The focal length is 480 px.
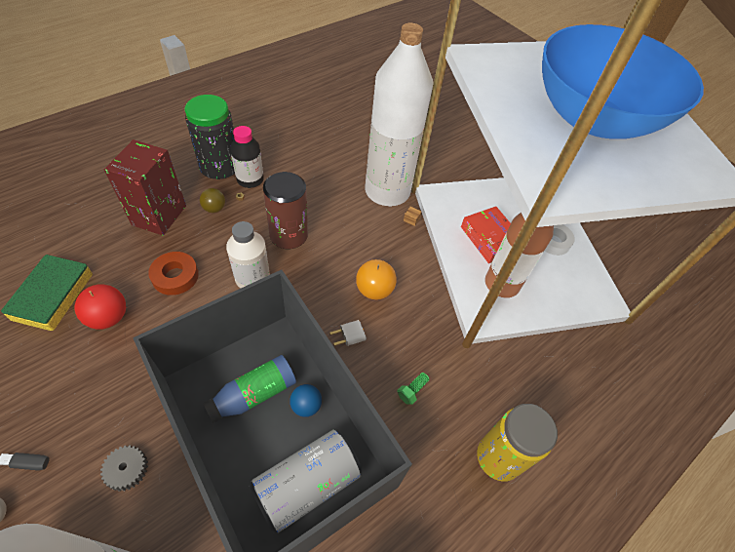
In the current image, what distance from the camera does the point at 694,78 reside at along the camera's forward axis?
22.30 inches

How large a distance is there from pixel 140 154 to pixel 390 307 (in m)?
0.455

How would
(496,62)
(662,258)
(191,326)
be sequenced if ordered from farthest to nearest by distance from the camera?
(662,258) → (496,62) → (191,326)

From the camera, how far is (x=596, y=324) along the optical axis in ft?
2.563

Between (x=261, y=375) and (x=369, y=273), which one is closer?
(x=261, y=375)

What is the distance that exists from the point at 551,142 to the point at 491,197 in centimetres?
33.2

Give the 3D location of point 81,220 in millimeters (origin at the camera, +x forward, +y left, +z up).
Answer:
(828, 489, 94)

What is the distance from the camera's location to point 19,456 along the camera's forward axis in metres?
0.598

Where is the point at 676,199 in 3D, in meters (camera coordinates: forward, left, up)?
(0.541, -0.347, 0.086)

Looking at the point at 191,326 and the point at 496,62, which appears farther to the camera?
the point at 496,62

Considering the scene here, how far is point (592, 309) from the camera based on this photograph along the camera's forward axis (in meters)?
0.784

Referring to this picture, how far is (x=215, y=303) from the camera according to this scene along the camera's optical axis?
2.033 feet

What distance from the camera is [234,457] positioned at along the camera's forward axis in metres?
0.625

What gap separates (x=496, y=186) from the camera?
3.052ft

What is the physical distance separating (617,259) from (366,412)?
0.570 meters

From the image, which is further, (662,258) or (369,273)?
(662,258)

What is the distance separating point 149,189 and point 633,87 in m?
0.700

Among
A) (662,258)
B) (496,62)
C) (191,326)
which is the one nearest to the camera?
(191,326)

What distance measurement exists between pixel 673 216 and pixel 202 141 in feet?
2.934

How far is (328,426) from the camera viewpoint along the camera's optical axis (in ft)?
2.154

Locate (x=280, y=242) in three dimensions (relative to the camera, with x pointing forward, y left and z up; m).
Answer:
(0.809, 0.146, 0.056)

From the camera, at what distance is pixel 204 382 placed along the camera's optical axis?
2.226ft

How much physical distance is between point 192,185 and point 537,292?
0.640m
